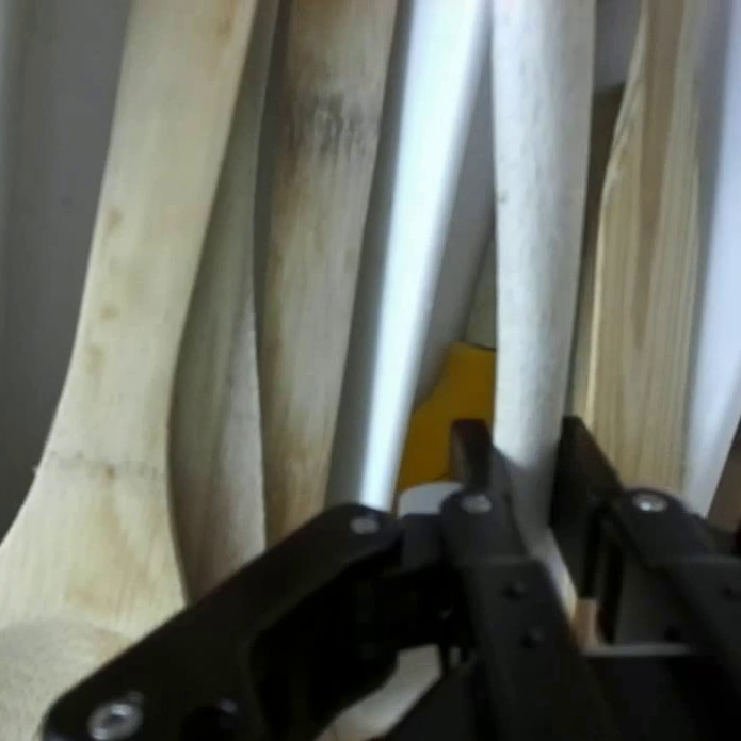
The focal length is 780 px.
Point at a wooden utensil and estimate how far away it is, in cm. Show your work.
Pixel: (339, 33)
Edges: (267, 262), (356, 273)
Span in the image = sqrt((356 - 267)**2 + (273 - 262)**2) = 90 px
Actual span ~ 2.2 cm
Depth = focal length * actual span / span in the image = 780 * 2.2 / 90 = 19.1 cm
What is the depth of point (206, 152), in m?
0.159
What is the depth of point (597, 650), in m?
0.096
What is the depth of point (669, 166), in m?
0.180
